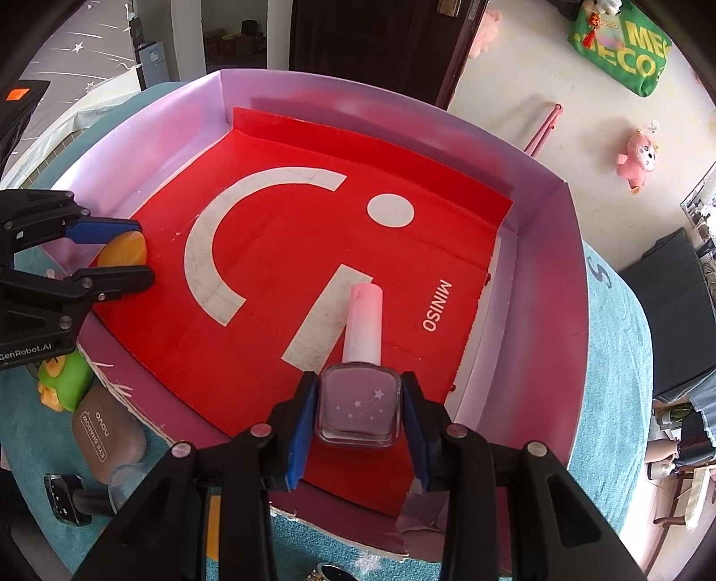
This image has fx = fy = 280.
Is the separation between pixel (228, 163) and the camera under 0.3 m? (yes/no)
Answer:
yes
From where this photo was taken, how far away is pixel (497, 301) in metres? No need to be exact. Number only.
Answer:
0.16
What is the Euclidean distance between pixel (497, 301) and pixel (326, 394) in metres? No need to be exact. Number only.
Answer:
0.12
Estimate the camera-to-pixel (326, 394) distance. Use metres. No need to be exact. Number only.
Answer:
0.11
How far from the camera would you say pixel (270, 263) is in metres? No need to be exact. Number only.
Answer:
0.15
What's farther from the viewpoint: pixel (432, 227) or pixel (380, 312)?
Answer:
pixel (432, 227)
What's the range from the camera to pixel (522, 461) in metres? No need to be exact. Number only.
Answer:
0.06
